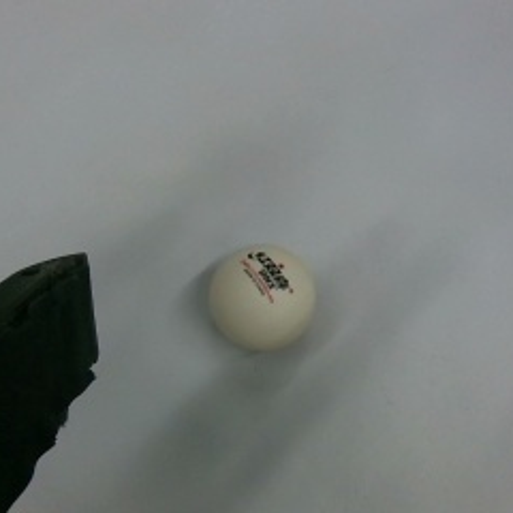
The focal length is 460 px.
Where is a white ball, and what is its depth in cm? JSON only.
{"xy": [259, 296], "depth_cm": 15.8}
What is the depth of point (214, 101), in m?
0.226
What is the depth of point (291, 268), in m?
0.165
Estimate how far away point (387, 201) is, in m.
0.214
